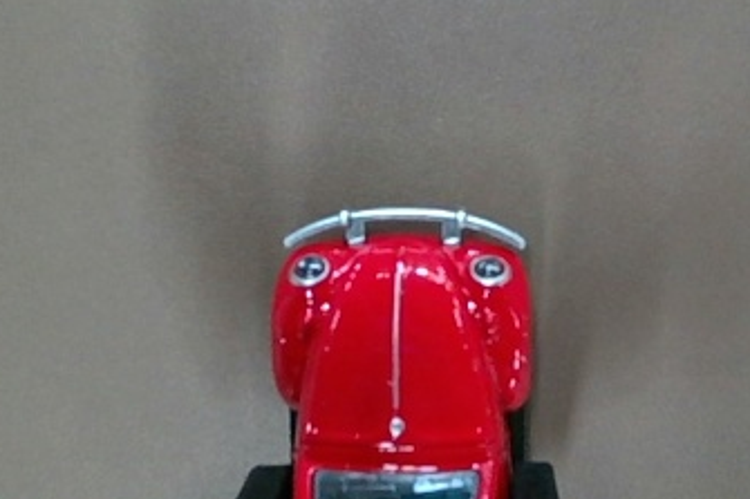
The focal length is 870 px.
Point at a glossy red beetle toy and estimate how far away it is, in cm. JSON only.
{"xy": [397, 325], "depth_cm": 13.7}
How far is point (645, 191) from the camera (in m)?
0.160
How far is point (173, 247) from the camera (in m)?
0.161
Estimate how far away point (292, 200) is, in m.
0.160
